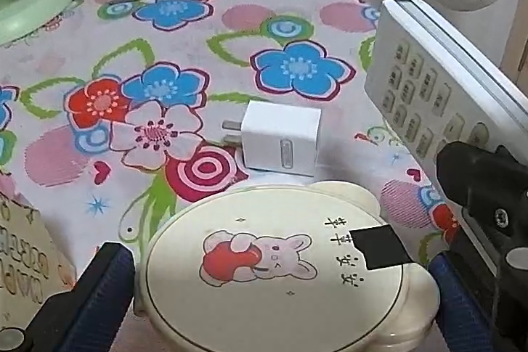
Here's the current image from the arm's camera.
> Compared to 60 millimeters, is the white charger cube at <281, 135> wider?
nope
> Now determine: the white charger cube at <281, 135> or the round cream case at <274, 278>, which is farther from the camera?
Comparing the round cream case at <274, 278> and the white charger cube at <281, 135>, the more distant object is the white charger cube.
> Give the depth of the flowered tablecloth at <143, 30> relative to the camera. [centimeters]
From the lens, the flowered tablecloth at <143, 30> is about 42.2 centimeters away.
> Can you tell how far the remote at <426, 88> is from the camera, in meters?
The range from the camera to the remote at <426, 88> is 0.145 meters.
